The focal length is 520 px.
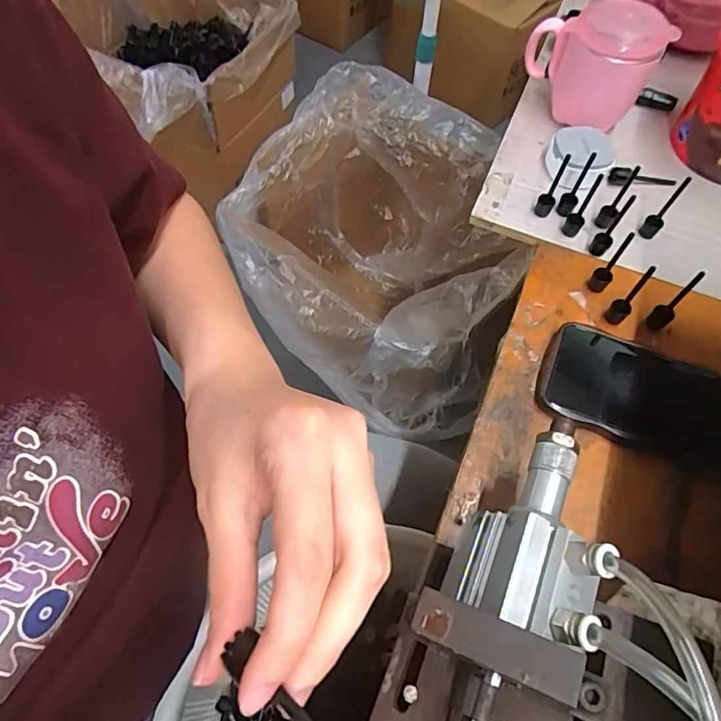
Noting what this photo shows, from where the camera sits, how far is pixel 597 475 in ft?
1.175

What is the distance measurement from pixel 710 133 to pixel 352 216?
2.374 feet

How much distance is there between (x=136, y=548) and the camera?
0.309 m

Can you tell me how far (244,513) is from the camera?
182mm

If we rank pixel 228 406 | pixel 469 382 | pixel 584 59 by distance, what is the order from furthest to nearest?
pixel 469 382, pixel 584 59, pixel 228 406

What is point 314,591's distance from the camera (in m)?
0.155

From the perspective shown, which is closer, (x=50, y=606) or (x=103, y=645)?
(x=50, y=606)

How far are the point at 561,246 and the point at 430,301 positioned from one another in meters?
0.350

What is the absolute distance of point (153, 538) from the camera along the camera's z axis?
1.056 ft

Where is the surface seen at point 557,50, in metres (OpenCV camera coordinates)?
(0.184, -0.289, 0.489)

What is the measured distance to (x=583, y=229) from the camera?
1.492 feet

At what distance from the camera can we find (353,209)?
3.576 feet

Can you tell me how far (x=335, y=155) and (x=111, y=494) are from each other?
82.2 cm

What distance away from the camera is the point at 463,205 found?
88.9 cm

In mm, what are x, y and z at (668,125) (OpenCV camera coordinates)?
(310, -238, 530)

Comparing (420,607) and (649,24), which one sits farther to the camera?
(649,24)

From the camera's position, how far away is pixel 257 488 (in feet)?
0.600

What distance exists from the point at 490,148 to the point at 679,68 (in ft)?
1.039

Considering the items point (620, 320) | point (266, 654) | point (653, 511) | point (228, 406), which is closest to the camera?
point (266, 654)

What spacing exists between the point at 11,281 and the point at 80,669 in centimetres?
23.2

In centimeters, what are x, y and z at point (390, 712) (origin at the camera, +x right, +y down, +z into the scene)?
(1.6, 18.4, 27.5)

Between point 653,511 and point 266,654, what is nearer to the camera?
point 266,654

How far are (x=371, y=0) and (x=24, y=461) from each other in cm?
172.7
